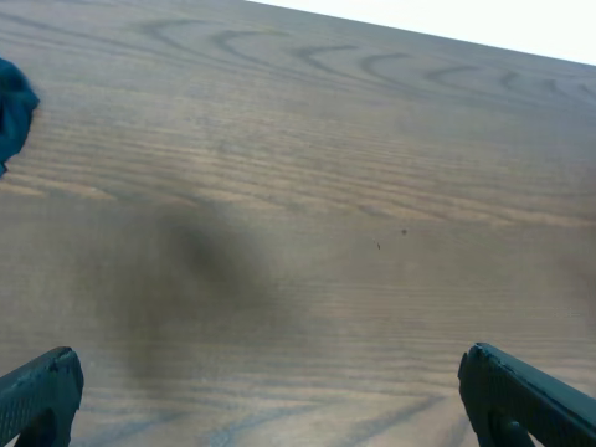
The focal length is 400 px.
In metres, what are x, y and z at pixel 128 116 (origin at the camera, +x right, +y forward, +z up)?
(-0.177, 0.408, 0.112)

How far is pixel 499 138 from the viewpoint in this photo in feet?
1.844

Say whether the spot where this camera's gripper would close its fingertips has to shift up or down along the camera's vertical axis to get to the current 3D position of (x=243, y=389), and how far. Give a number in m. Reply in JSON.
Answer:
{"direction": "down", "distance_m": 0.095}

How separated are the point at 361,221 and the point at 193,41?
11.98 inches

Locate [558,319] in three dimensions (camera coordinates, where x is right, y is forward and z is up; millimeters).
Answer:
(270, 434, -100)

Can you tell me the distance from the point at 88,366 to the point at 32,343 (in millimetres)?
45

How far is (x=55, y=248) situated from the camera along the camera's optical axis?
321 mm

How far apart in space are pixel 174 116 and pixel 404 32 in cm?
40.1

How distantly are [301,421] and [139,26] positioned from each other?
47.0 cm

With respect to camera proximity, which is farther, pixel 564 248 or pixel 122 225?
pixel 564 248

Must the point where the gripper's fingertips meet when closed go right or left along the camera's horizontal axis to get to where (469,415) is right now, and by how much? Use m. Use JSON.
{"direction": "right", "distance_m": 0.046}

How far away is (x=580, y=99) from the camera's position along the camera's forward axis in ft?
2.202

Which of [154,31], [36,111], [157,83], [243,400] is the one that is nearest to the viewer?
[243,400]

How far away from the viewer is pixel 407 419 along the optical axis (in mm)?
336

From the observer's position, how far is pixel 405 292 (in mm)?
397

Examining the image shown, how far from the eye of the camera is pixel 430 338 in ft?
1.246

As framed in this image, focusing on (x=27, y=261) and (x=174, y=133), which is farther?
(x=174, y=133)

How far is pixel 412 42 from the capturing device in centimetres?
62.2

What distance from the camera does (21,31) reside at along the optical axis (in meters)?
0.424

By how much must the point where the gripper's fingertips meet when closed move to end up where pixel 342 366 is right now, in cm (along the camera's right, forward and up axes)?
(4.4, 24.7, -8.7)

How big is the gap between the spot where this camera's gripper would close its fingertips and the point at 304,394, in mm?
250

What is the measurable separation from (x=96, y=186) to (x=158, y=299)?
0.124 m

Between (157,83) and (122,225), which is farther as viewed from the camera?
(157,83)

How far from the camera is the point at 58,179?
1.155 feet

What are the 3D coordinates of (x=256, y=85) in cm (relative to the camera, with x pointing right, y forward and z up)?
(-5.1, 48.4, 16.7)

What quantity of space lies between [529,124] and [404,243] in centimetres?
32.6

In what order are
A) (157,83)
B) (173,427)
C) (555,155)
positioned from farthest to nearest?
(555,155)
(157,83)
(173,427)
